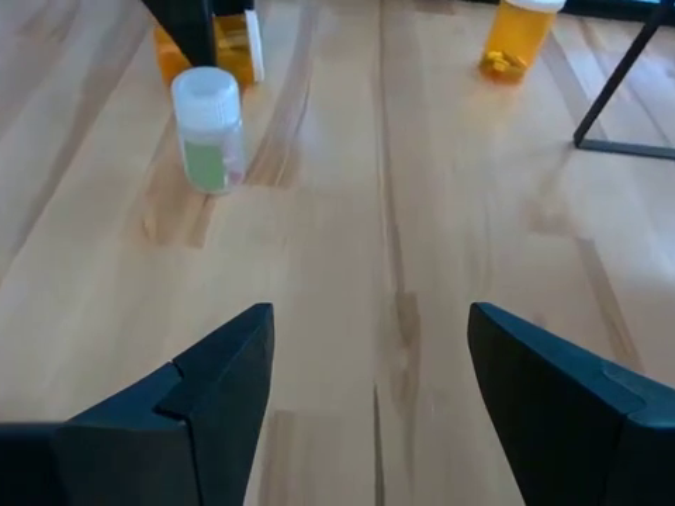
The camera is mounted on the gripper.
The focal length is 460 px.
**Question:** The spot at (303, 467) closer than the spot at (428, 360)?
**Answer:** Yes.

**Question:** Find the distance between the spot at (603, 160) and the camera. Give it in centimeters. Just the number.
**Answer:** 31.0

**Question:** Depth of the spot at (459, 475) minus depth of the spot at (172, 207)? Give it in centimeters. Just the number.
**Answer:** -6.9

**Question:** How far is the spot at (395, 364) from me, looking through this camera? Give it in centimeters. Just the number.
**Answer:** 20.5

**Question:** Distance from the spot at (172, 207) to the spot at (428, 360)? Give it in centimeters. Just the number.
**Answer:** 15.6

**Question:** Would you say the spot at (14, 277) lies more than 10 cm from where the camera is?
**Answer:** Yes.

